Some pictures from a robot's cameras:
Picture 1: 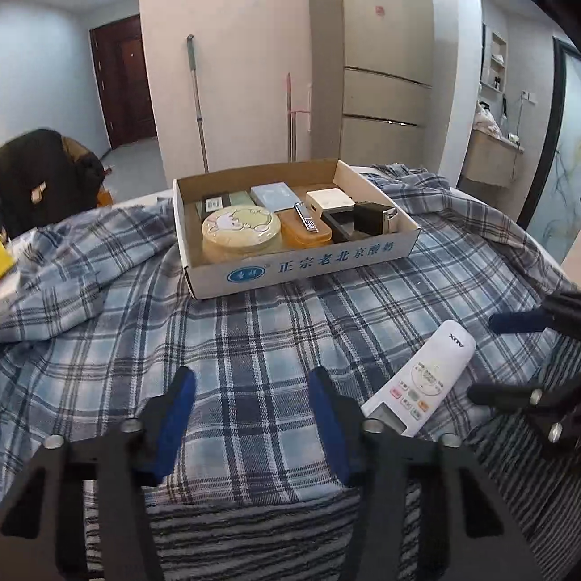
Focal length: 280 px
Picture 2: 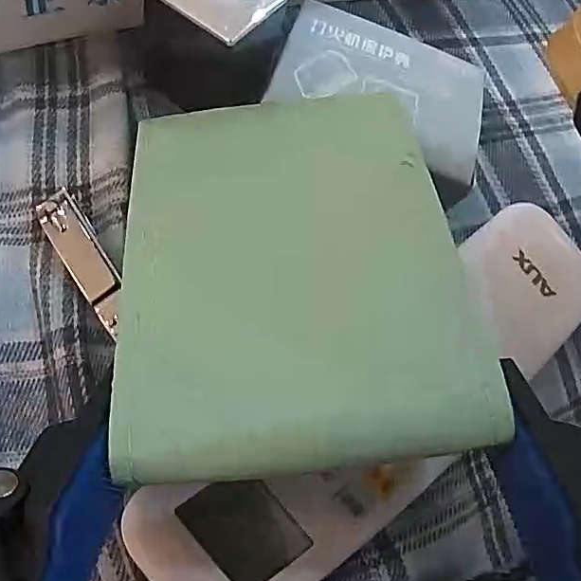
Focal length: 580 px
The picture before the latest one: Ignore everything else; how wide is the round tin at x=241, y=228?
2.6 inches.
